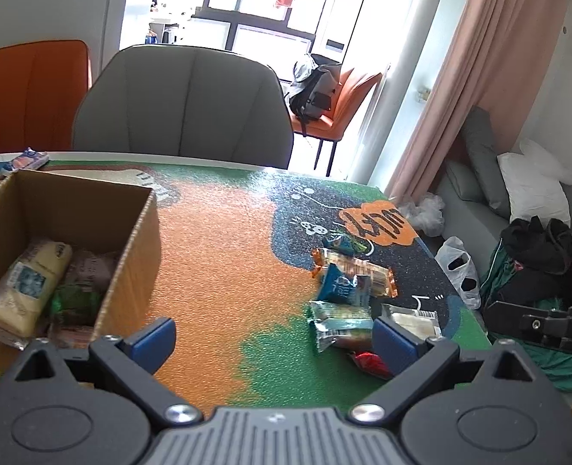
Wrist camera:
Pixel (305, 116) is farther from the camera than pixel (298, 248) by 139.6 cm.
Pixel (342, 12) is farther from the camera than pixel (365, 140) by 54.4 cm.
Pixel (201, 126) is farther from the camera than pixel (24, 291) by 46.5 cm.
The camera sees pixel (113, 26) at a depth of 63.8 cm.
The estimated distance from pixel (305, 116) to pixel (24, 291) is 180.3 cm.
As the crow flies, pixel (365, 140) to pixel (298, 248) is 166.6 cm.
